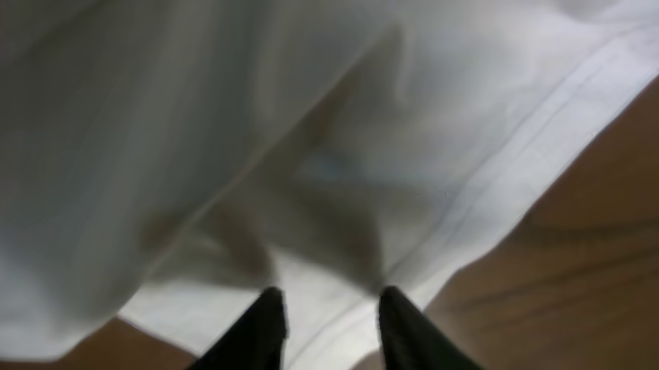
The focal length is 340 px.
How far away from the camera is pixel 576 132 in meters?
0.10

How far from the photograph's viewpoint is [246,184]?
0.09 meters

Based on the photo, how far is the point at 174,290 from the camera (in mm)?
100

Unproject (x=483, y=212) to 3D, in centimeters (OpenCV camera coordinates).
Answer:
(4.6, 0.8, 10.2)

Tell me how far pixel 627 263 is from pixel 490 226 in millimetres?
61

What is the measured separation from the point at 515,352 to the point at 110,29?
16.8 cm

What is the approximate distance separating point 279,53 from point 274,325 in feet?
0.21

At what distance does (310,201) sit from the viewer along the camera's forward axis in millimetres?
93

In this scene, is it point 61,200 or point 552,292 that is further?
point 552,292

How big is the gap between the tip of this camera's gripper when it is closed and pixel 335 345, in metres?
0.03

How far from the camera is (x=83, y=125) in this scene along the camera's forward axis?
78 millimetres

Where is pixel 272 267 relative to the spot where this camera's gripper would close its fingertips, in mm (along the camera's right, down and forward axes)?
(-17, -9, 5)

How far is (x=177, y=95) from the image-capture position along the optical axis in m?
0.08

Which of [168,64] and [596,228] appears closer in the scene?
[168,64]

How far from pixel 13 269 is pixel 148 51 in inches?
2.84

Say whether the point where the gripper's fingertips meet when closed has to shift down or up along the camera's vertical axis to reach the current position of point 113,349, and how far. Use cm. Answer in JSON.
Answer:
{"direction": "down", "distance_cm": 1.9}

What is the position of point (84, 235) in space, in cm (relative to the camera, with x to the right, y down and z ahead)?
(-6.6, 1.4, 8.9)

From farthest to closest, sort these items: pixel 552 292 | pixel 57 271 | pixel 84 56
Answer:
1. pixel 552 292
2. pixel 57 271
3. pixel 84 56

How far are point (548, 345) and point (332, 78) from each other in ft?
0.45

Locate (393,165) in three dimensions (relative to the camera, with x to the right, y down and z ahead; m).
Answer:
(0.017, -0.005, 0.092)

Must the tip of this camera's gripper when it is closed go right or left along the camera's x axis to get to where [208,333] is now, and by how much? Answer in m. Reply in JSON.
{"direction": "left", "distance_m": 0.039}

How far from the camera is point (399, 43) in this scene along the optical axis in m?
0.08

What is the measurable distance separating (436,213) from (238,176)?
0.190 ft

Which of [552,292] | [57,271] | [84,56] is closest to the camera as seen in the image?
[84,56]

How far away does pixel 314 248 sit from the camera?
100 mm

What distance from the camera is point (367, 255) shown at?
0.10 meters
